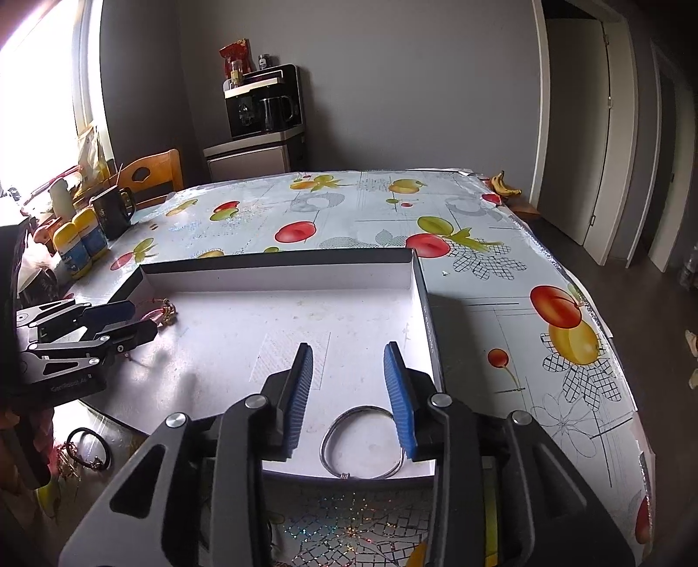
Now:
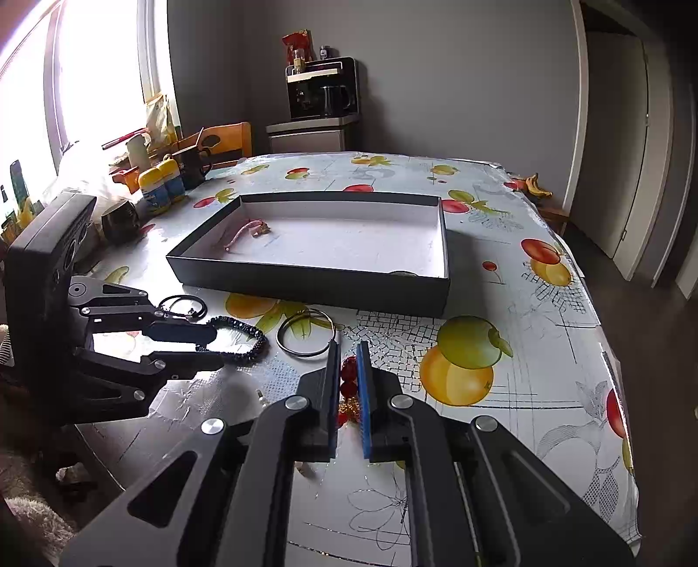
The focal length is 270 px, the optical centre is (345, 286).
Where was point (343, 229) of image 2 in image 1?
[272, 314]
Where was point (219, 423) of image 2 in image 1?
on the gripper
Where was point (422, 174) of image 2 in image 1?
[379, 196]
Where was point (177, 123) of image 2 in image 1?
[109, 156]
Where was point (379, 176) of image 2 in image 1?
[324, 206]
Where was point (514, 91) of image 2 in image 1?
[471, 85]
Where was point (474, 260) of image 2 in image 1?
[474, 349]
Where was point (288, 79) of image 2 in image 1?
[226, 94]
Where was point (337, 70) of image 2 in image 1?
[277, 79]
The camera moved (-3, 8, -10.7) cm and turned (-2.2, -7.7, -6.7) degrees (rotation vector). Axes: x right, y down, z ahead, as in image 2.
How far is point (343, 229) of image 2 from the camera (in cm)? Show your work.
Same point in image 1: (272, 314)
Lens distortion: small
Without the rotation = (272, 314) rotated by (2.2, 7.7, 6.7) degrees = (308, 297)
Shift in y = 297 - 229 = 68 px
Pixels from centre = 297 - 286 = 11 px
Depth = (focal length · move down - pixels from centre · move ahead) / shift = (270 · 8 - 11 · (-10.7)) / 68 = (2160 - (-117.7)) / 68 = 2277.7 / 68 = 33.5 cm
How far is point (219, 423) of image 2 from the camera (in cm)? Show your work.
Same point in image 1: it moves with the camera, so can't triangulate
Estimated depth ≈ 6.6 cm
